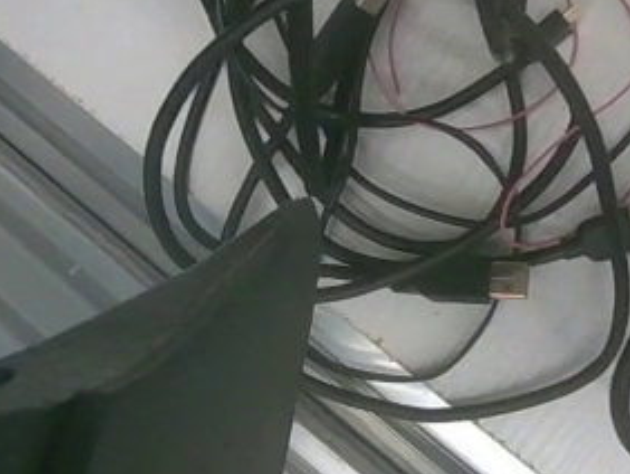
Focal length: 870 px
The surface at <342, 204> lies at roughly 0.327 m from the camera.
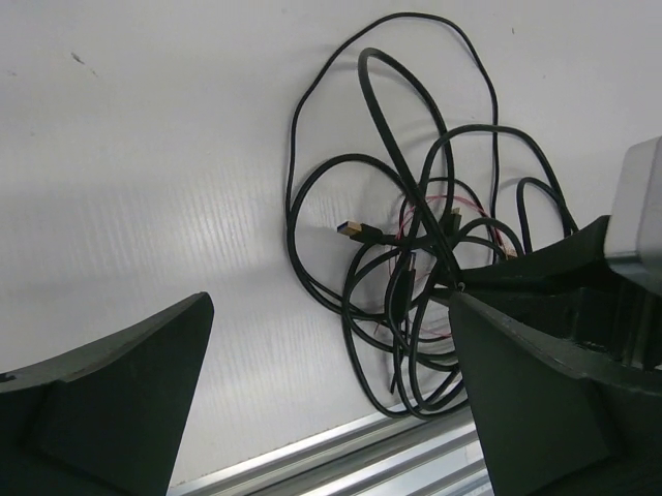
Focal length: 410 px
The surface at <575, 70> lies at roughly 0.388 m from the camera.
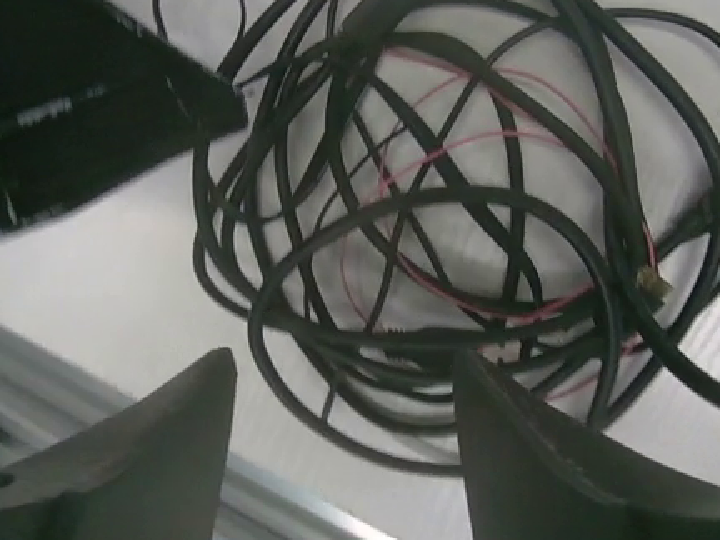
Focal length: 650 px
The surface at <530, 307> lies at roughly 0.237 m from the camera.
